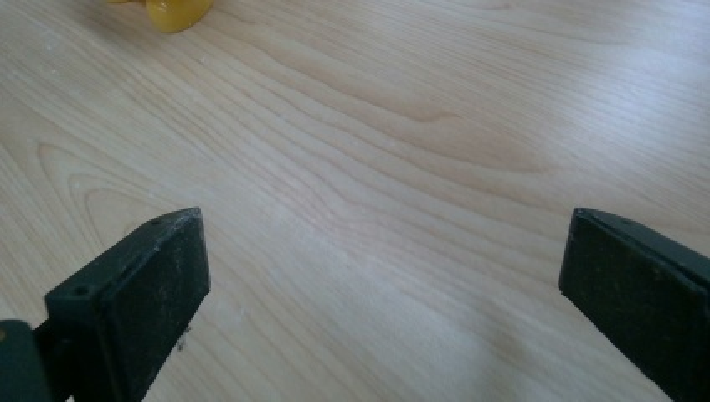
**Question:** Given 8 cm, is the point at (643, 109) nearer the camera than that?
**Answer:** no

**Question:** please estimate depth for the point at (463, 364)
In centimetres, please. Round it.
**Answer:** 11 cm

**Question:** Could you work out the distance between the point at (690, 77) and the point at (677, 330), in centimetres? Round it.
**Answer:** 17 cm

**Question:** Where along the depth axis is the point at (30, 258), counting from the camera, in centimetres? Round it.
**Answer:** 14 cm

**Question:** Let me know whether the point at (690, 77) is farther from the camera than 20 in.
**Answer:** no

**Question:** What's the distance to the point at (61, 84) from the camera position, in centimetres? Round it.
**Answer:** 20 cm

